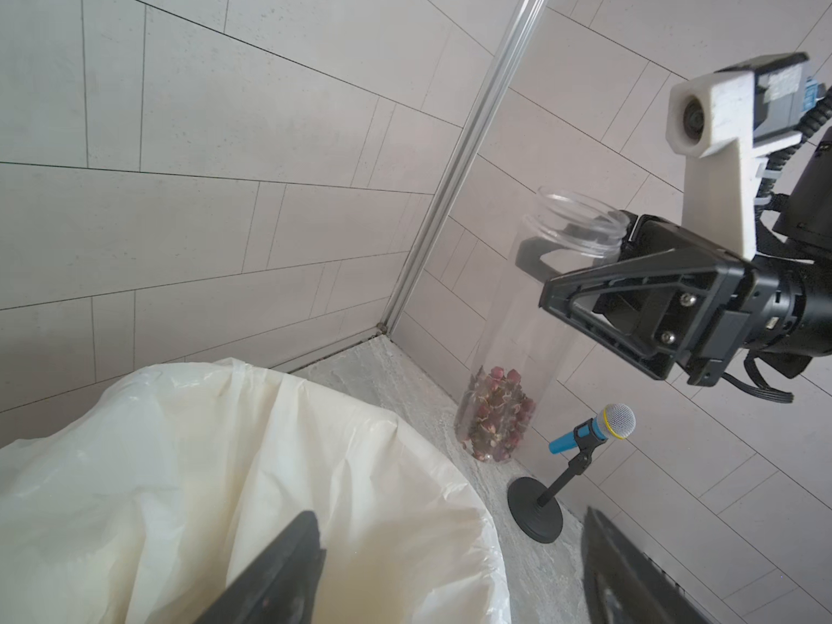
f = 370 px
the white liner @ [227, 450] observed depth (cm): 27.6
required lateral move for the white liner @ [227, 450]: left
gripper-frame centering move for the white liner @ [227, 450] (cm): left by 17.0; down by 12.4
